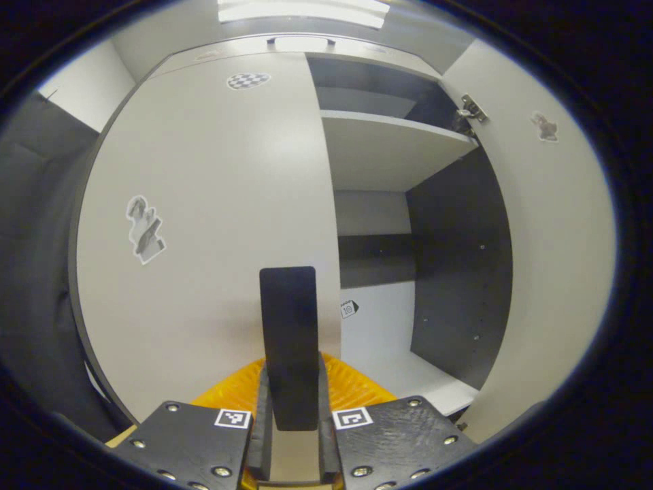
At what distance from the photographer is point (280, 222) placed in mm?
159

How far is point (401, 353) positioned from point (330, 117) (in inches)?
22.81

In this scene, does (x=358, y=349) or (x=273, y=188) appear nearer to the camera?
(x=273, y=188)

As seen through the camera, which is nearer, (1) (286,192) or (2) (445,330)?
(1) (286,192)

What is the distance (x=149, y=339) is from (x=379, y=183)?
1.597ft

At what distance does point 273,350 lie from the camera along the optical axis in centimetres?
10.0

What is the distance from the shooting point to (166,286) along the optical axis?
0.441 feet

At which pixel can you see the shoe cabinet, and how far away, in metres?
(394,149), 0.293 metres

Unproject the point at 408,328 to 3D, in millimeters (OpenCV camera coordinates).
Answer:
(224, 243, 508)

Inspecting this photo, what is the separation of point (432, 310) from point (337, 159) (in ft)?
1.300

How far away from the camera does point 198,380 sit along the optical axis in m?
0.131

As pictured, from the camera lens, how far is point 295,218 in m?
0.162

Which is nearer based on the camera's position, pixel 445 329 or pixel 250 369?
pixel 250 369

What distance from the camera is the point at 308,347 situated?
104 millimetres

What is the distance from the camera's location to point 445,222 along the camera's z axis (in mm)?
382

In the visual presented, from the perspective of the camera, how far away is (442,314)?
390 mm

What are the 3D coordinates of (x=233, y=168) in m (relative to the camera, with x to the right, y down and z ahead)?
(-0.074, -0.073, 0.157)

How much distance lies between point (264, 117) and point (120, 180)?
0.534 feet
